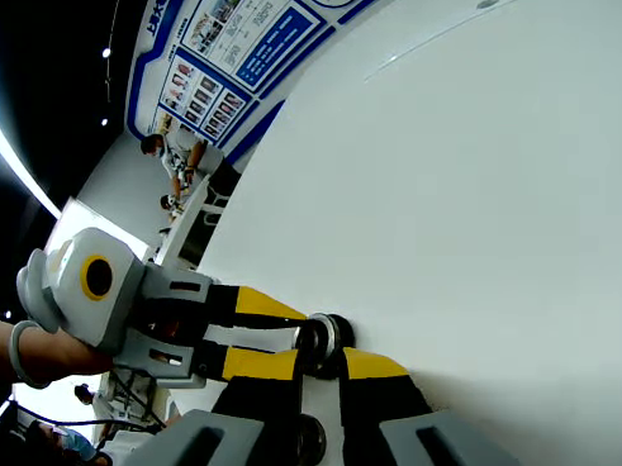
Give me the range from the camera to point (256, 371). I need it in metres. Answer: 0.083m.
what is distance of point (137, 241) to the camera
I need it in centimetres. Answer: 338.0cm.
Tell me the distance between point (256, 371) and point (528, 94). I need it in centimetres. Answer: 23.1cm.
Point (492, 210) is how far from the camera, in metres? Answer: 0.124m.
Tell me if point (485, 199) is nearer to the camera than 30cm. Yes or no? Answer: Yes.
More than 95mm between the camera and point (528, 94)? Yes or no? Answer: Yes.
